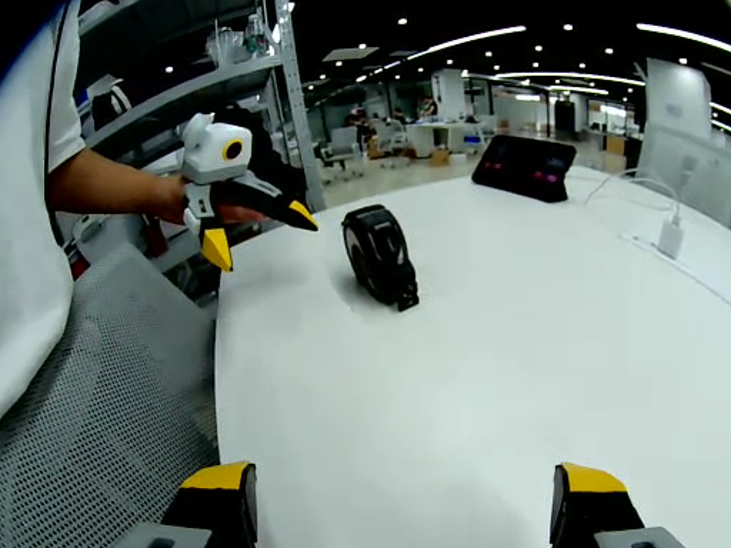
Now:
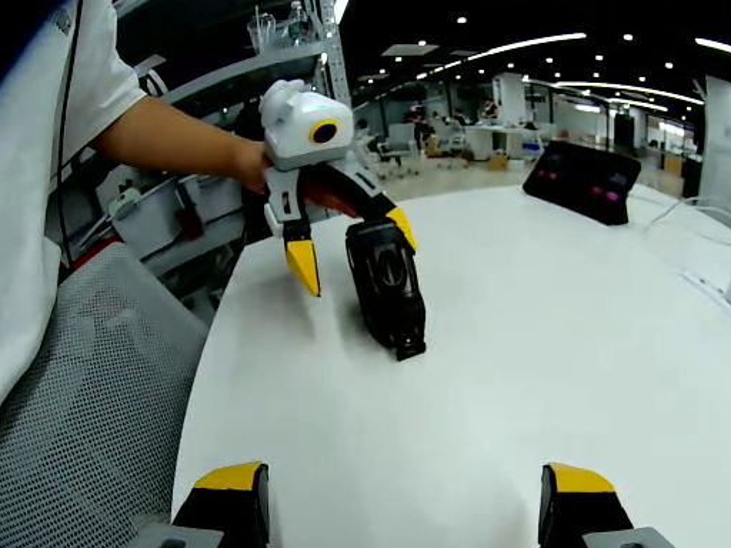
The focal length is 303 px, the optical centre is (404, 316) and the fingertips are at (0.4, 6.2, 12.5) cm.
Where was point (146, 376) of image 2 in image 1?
[160, 369]
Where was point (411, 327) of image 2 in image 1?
[406, 285]
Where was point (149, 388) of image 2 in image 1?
[164, 382]
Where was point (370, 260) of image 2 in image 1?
[372, 234]
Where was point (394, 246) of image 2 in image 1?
[389, 223]
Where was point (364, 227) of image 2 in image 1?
[361, 213]
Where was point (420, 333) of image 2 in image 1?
[414, 289]
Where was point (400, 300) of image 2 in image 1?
[395, 265]
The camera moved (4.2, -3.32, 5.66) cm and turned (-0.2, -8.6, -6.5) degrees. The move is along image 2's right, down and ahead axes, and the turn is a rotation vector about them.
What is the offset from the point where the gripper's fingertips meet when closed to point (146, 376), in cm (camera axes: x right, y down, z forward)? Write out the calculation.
Same point in image 1: (160, 369)
Lens distortion: too large to triangulate
Depth by eye ~ 19.7 cm
Right of the camera ~ -23.4 cm
Down from the camera ~ 5.4 cm
From the fingertips = (right, down, depth) - fingertips = (-23.4, 5.4, 19.7) - (0.4, 6.2, 12.5) = (-23.8, -0.8, 7.2) cm
Between the fingers? no
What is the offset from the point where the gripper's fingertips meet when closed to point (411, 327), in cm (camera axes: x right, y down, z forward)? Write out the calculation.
Same point in image 1: (406, 285)
Lens distortion: small
With the camera's turn undone = (406, 285) rotated by (0.2, 8.6, 6.5) degrees = (455, 287)
Shift in x = 455 - 411 = 44 px
Pixels from centre = 455 - 404 = 51 px
Depth = (focal length * move right - pixels from centre * move ahead) / shift = (303 * 4.2 - 51 * 5.66) / 44 = (1272.6 - 288.66) / 44 = 983.94 / 44 = 22.4 cm
Right of the camera = (x - centre x) * depth / focal length = (411 - 404) * 22.4 / 303 = 0.5 cm
Down from the camera = (y - centre y) * depth / focal length = (327 - 316) * 22.4 / 303 = 0.8 cm
From the fingertips = (right, down, depth) - fingertips = (0.5, 0.8, 22.4) - (0.4, 6.2, 12.5) = (0.1, -5.4, 9.9) cm
Between the fingers? no
